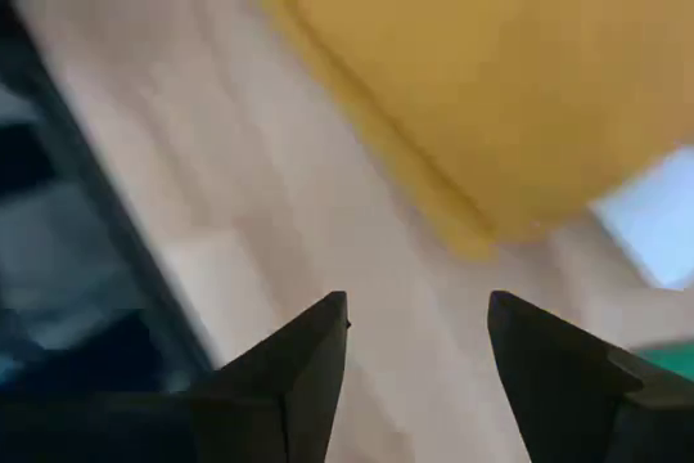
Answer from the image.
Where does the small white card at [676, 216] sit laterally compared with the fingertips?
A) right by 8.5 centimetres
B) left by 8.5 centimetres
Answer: A)
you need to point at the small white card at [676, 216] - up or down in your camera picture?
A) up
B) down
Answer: A)
